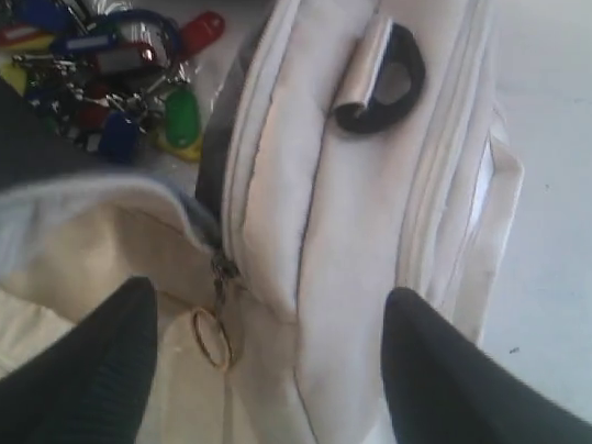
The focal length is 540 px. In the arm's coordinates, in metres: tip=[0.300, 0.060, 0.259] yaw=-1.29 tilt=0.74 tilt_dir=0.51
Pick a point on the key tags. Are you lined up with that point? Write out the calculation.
Key tags: at (104, 71)
Going straight down, the gripper lands at: (339, 365)
Gap right in the picture ≈ -0.190 m
Gap up in the picture ≈ 0.233 m
Picture right, in the arm's axes = (cos(yaw), sin(yaw)) = (cos(-1.29), sin(-1.29)) = (0.277, -0.961)
Picture up, in the arm's axes = (-sin(yaw), cos(yaw)) = (0.961, 0.277)
Move = gap right * picture right + gap up * picture up = -0.190 * (0.277, -0.961) + 0.233 * (0.961, 0.277) = (0.171, 0.247) m
New position = tip + move = (0.300, 0.060) + (0.171, 0.247) = (0.471, 0.307) m
Length of the move = sqrt(0.171^2 + 0.247^2) = 0.300 m
Lined up (within 0.02 m)? 0.300 >= 0.02, so no
